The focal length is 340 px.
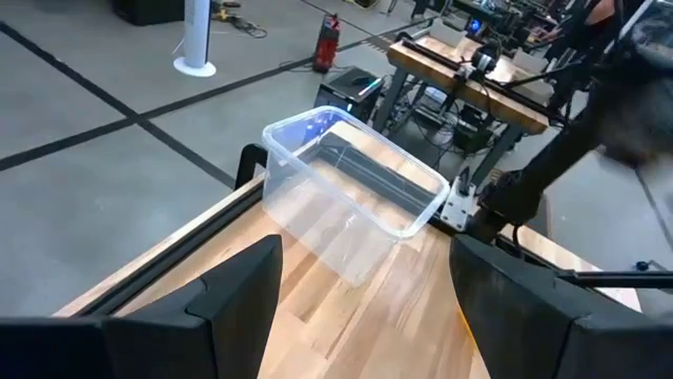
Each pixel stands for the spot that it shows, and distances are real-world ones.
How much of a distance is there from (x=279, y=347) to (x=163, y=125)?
1978 mm

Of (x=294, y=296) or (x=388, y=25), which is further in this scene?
(x=388, y=25)

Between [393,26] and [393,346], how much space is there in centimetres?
540.3

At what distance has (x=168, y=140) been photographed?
1950 millimetres

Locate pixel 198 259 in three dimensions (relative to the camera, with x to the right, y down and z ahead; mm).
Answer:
(-194, 92, 468)

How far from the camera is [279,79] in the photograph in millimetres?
2932

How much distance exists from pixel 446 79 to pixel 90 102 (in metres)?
2.01

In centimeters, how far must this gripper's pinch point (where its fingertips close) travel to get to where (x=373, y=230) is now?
31.6

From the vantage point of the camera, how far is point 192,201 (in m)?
1.68

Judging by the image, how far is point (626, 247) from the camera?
256.0cm

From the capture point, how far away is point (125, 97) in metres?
2.13

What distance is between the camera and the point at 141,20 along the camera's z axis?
2.83 m

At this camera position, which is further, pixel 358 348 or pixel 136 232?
pixel 136 232

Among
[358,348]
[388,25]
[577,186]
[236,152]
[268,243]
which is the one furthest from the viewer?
[388,25]

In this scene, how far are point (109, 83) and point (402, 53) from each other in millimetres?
1873

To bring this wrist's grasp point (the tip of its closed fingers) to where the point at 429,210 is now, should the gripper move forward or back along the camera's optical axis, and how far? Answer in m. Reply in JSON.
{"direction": "forward", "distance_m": 0.360}

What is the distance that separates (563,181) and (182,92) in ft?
10.75

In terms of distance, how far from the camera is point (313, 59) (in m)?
3.36

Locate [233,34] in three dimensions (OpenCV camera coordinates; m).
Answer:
(-1.044, -1.575, 3.375)

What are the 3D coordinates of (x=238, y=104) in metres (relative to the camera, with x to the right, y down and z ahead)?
(-0.723, -0.629, 2.444)

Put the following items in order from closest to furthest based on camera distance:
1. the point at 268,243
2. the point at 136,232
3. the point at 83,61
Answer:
1. the point at 268,243
2. the point at 136,232
3. the point at 83,61

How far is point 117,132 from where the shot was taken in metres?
1.88

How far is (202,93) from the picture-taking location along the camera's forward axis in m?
2.42

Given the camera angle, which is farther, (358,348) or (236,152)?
(236,152)

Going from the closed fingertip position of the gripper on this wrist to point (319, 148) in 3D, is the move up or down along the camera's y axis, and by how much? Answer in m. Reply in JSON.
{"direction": "up", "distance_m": 0.109}

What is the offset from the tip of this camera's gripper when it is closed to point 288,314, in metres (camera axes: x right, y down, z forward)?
(-0.076, 0.142, 0.341)

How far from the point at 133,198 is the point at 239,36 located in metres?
2.38
